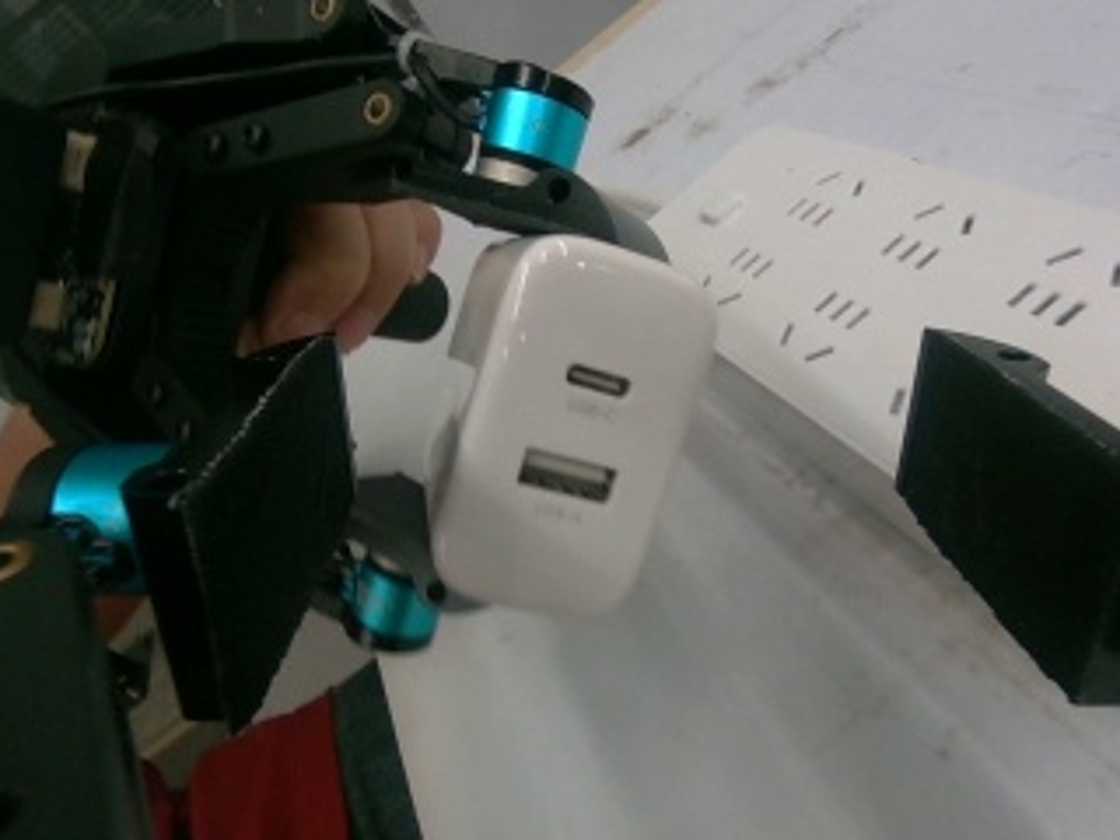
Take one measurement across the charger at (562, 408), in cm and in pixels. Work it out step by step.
Real size ≈ 6.5 cm
Opposite edges: (497, 605), (615, 250)
Size in the image = √((615 − 497)² + (605 − 250)²) = 374 px
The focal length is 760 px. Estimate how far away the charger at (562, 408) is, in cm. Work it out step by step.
Distance = focal length × real size / size in the image = 760 × 6.5 / 374 = 13.2 cm
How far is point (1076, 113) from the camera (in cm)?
25.0
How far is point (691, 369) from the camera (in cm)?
13.1
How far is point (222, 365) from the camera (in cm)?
16.0
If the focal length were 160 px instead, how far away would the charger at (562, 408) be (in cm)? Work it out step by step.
Distance = focal length × real size / size in the image = 160 × 6.5 / 374 = 2.8 cm
